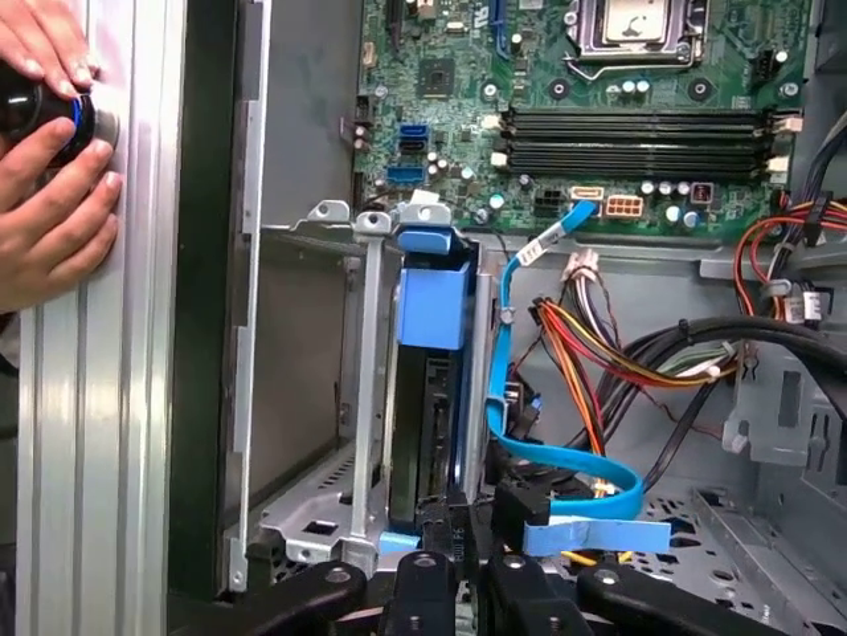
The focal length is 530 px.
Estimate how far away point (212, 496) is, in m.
0.181
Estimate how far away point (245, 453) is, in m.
0.183
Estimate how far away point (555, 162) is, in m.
0.297
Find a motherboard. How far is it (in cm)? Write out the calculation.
Pixel: (512, 111)
Opposite edges: (346, 121), (801, 121)
Size in the image = 801 - 346 = 455 px
Actual size: about 24.6 cm
Depth = focal length * actual size / size in the image = 530 * 24.6 / 455 = 28.7 cm
